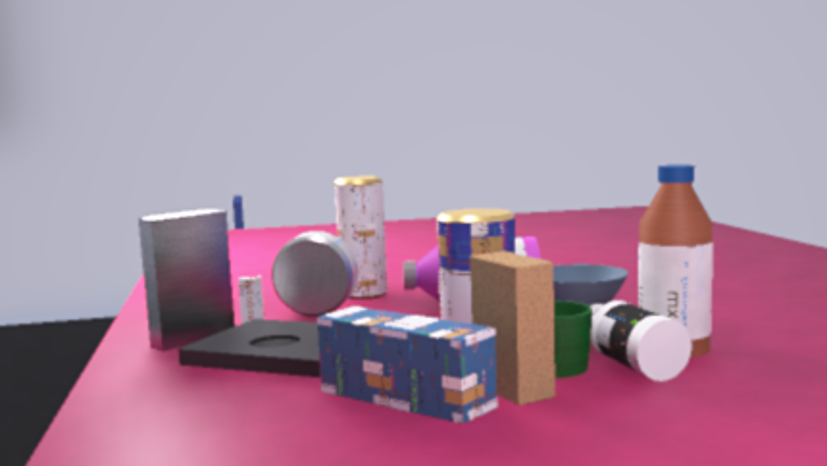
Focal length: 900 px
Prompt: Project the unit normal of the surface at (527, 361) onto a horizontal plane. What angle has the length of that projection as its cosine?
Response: 0°

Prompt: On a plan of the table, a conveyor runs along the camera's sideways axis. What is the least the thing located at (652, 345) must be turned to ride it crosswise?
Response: 17°

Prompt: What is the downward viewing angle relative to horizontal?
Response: 8°

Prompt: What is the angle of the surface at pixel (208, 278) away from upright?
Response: 0°

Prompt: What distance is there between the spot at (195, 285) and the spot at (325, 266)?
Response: 13.6 centimetres

